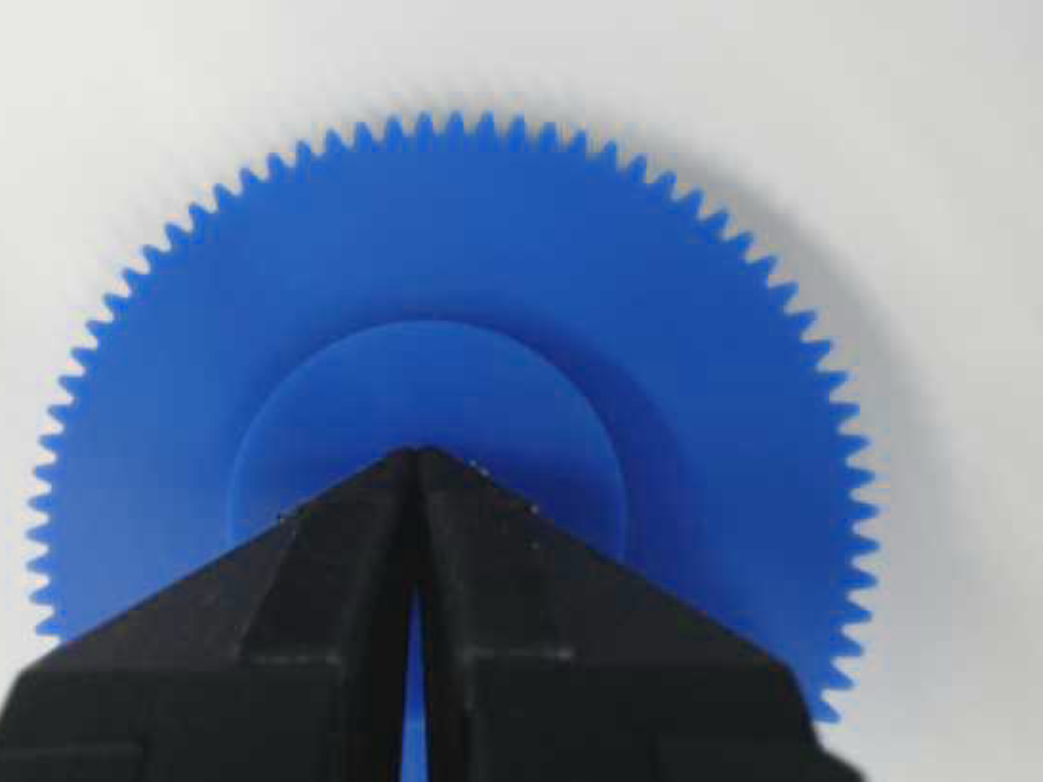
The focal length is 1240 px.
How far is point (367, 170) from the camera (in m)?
0.176
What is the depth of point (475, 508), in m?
0.127
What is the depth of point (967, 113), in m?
0.180
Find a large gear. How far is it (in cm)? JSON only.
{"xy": [332, 281], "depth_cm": 17.6}
